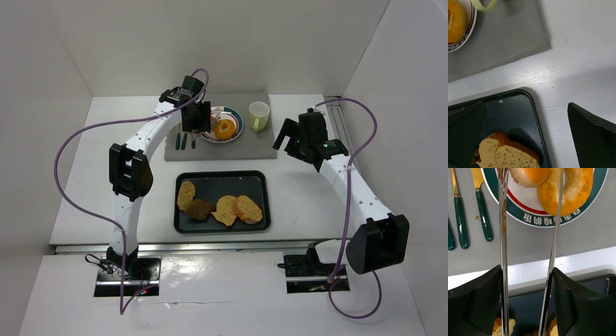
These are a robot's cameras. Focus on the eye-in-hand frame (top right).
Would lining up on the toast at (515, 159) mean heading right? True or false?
False.
